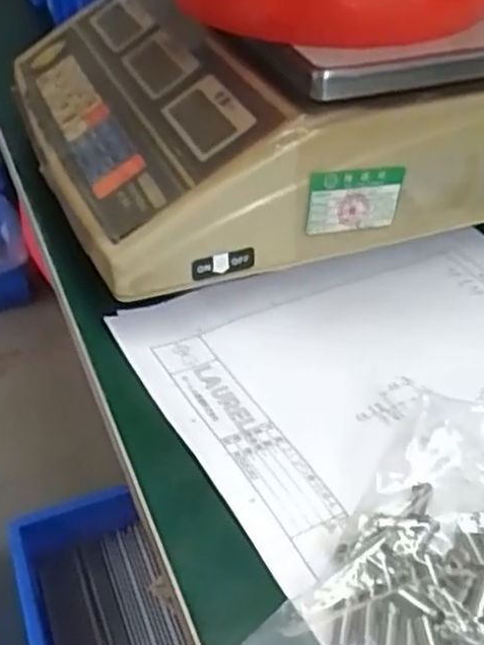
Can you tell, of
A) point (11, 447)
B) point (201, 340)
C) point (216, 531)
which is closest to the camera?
point (216, 531)

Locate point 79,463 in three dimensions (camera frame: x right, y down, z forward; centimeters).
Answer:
(-28.5, 24.9, 128.6)

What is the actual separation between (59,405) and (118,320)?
0.981 m

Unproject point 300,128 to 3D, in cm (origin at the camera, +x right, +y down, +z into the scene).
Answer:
(2.5, -8.1, 31.9)

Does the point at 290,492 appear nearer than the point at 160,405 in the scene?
Yes

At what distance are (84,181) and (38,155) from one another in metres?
0.063

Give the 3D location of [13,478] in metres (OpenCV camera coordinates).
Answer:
(-0.405, 0.277, 1.300)

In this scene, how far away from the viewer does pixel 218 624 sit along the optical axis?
23.6 centimetres

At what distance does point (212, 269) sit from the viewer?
1.110 ft

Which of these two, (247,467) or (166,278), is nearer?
(247,467)

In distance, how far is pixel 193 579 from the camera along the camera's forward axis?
0.822ft

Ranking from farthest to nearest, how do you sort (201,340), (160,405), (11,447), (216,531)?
(11,447) > (201,340) > (160,405) > (216,531)

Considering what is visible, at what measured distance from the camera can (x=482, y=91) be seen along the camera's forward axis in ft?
1.122

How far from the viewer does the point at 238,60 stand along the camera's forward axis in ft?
1.170

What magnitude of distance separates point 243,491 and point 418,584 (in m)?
0.073

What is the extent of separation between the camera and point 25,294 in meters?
1.395

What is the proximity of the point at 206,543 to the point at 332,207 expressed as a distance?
162 millimetres

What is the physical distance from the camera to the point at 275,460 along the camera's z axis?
0.287 m

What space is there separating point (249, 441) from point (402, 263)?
0.152 m

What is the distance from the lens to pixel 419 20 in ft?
1.056

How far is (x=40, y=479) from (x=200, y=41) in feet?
3.479

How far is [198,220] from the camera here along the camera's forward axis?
1.065ft

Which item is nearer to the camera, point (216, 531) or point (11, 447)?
point (216, 531)
